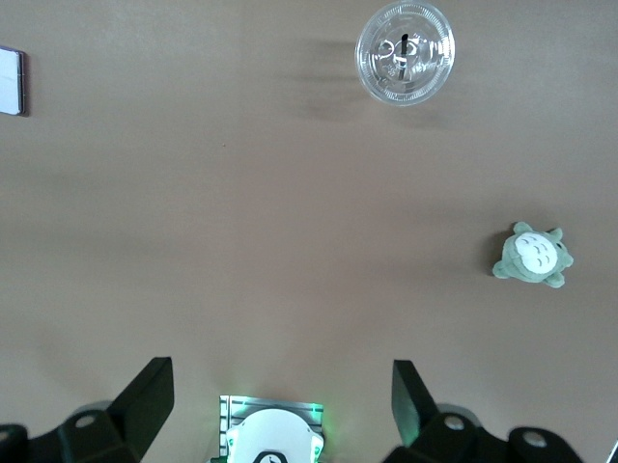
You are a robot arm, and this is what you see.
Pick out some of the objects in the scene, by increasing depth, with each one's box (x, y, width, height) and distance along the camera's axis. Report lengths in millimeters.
1. clear glass bowl: [355, 0, 100, 106]; 371 mm
2. green plush toy: [492, 222, 82, 66]; 533 mm

